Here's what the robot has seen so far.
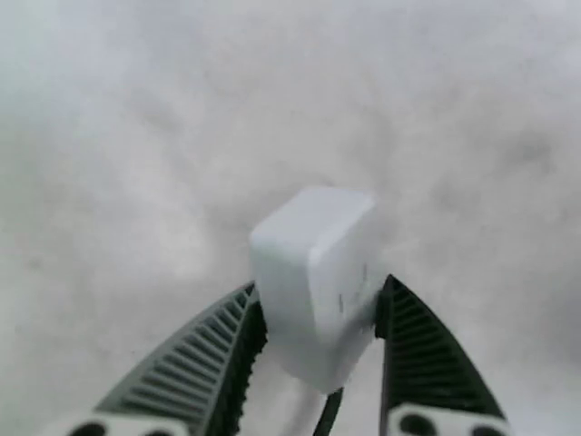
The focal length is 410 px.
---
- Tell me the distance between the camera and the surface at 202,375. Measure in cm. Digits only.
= 9.1
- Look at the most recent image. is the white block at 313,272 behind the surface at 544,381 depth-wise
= No.
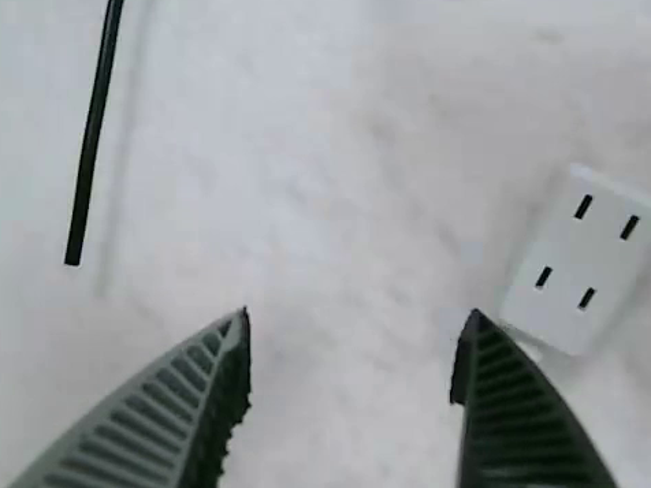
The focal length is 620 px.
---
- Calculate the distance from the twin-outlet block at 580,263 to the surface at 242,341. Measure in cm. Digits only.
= 10.4
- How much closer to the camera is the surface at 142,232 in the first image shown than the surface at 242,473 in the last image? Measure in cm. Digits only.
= 9.8
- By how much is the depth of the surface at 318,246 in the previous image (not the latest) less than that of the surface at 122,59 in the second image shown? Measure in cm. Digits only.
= 9.3
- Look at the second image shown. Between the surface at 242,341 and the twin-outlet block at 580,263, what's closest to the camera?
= surface at 242,341
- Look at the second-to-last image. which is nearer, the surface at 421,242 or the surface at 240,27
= surface at 240,27
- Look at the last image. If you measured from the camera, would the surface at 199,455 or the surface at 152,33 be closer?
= surface at 199,455
